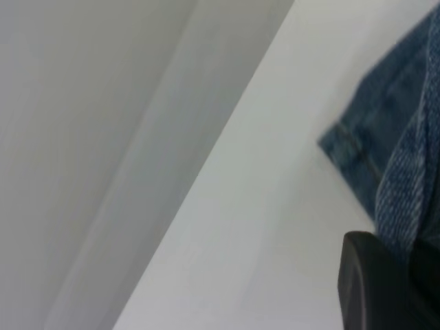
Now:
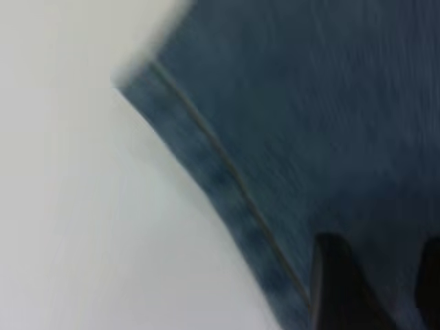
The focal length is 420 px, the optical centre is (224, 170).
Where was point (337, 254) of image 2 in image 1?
on the gripper
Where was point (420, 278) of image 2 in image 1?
on the gripper
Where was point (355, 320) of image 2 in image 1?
on the gripper
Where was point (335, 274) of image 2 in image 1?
on the gripper
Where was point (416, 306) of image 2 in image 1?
on the gripper
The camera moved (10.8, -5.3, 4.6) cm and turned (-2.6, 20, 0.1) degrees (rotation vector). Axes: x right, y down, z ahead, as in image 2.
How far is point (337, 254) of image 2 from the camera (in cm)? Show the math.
In image 1: it moves with the camera, so can't triangulate
Depth by eye ≈ 11.0 cm
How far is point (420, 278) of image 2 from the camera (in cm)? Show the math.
In image 1: it moves with the camera, so can't triangulate
Depth by eye ≈ 12.4 cm
